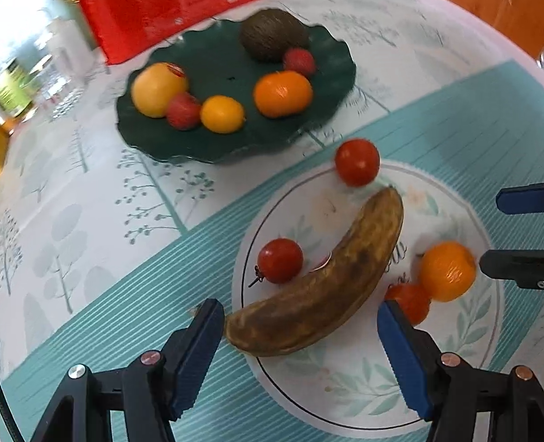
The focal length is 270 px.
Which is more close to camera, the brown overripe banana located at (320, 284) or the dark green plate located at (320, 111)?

the brown overripe banana

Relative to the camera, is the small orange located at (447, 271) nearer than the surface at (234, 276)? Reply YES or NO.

YES

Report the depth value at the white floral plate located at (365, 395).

13.8 cm

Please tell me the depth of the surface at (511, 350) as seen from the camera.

13.1 cm

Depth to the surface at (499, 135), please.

21.1 cm

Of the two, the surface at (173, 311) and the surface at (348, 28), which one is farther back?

the surface at (348, 28)

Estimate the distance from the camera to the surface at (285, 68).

23.1 cm

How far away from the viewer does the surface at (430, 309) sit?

15.6 cm

